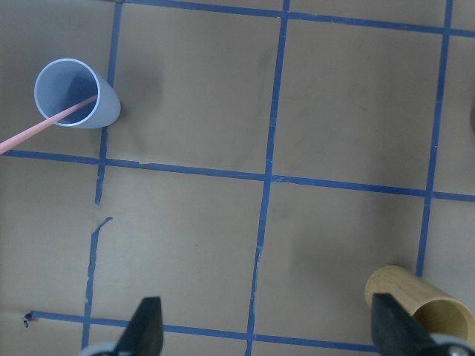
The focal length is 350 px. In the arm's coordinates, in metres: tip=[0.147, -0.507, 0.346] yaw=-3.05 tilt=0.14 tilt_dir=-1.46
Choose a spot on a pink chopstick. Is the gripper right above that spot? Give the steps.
Pink chopstick: at (44, 124)
Going straight down, the gripper lands at: (249, 224)
Offset right in the picture ≈ -0.225 m
Offset up in the picture ≈ 0.129 m
Picture right, in the arm's axes = (cos(yaw), sin(yaw)) = (cos(-3.05), sin(-3.05)) = (-0.996, -0.091)
Picture up, in the arm's axes = (-sin(yaw), cos(yaw)) = (0.091, -0.996)
Move = offset right × picture right + offset up × picture up = -0.225 × (-0.996, -0.091) + 0.129 × (0.091, -0.996) = (0.236, -0.108) m
New position = tip + move = (0.147, -0.507) + (0.236, -0.108) = (0.383, -0.615) m
Distance to move = √(0.236² + (-0.108)²) = 0.260 m
Lined up (within 0.02 m)? 0.260 ≥ 0.02, so no
